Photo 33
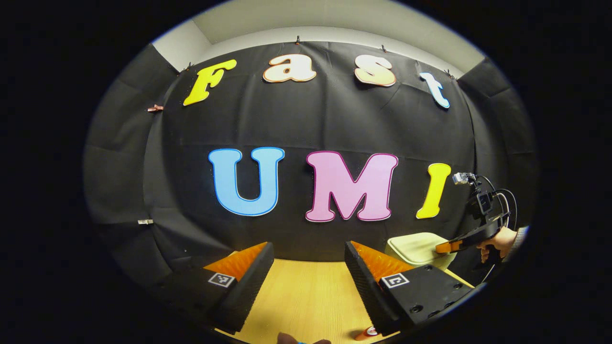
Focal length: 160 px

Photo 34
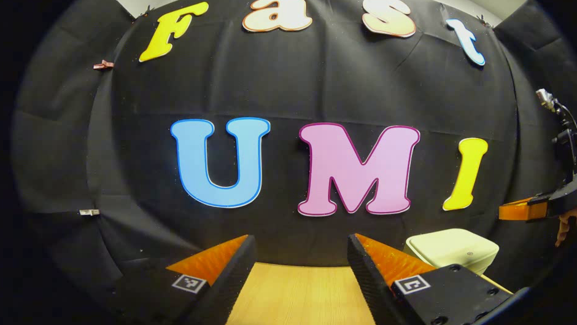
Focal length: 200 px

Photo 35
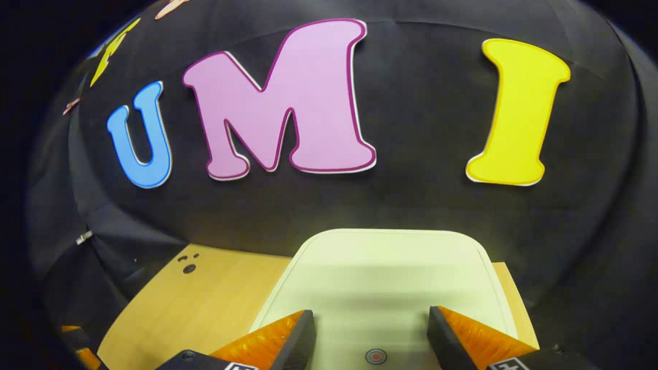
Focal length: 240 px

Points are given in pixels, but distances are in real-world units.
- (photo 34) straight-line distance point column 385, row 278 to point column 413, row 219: 59.1 centimetres.
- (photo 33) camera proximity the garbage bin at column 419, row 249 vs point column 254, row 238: The garbage bin at column 419, row 249.
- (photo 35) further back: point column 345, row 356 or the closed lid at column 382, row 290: The closed lid at column 382, row 290.
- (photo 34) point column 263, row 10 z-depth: 45.8 centimetres.
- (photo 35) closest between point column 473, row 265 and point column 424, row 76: Point column 473, row 265.
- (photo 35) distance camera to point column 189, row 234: 68.2 centimetres.
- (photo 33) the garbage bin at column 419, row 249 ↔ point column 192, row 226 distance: 96.5 centimetres.
